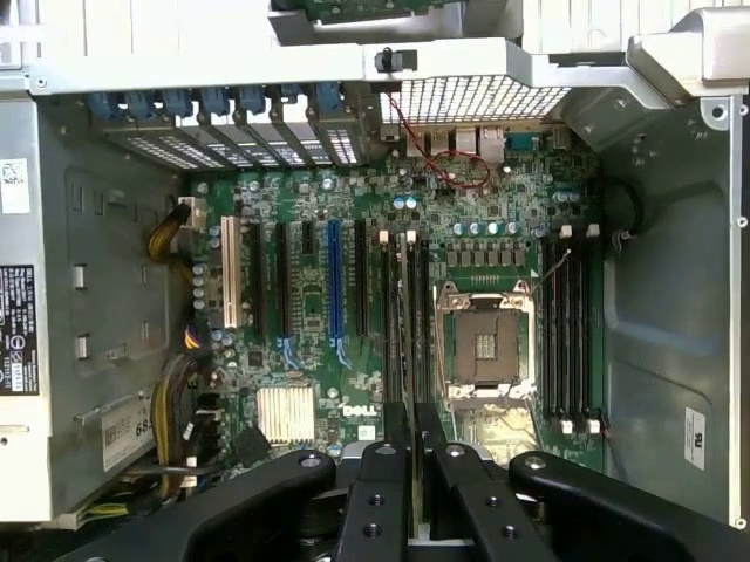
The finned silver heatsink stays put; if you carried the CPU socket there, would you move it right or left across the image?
Left
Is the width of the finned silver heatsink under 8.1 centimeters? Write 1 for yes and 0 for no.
1
